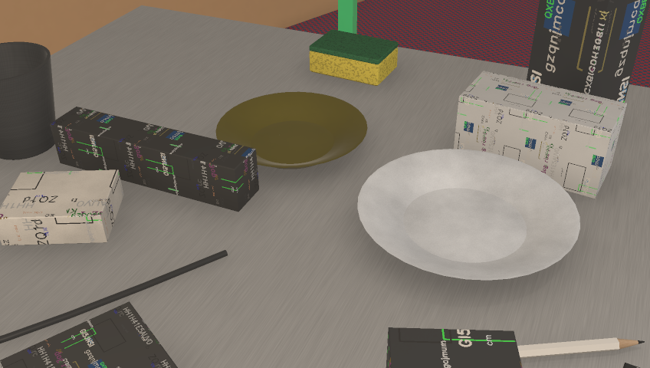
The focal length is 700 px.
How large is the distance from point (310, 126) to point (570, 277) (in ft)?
1.006

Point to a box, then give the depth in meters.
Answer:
(158, 157), 0.620 meters

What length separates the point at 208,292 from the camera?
53.2 cm

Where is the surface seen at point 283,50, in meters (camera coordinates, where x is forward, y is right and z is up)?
(0.900, -0.053, 0.171)

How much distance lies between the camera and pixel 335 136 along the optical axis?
71.1 cm

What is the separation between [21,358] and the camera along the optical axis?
420 millimetres

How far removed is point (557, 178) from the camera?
2.076ft

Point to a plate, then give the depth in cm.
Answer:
(468, 214), 60.2 cm

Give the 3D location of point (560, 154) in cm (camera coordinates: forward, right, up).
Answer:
(62.0, 20.8, 2.6)

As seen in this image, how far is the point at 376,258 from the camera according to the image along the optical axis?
1.843 feet

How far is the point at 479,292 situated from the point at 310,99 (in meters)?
0.310

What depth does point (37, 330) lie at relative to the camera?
0.500 meters

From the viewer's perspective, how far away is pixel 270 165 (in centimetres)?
63.7

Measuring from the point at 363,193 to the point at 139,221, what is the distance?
0.194m

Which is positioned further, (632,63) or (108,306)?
(632,63)

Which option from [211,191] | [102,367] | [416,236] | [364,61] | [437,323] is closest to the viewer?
[102,367]

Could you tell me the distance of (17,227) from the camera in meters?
0.570

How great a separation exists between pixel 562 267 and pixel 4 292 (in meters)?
0.431

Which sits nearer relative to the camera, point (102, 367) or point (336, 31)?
point (102, 367)
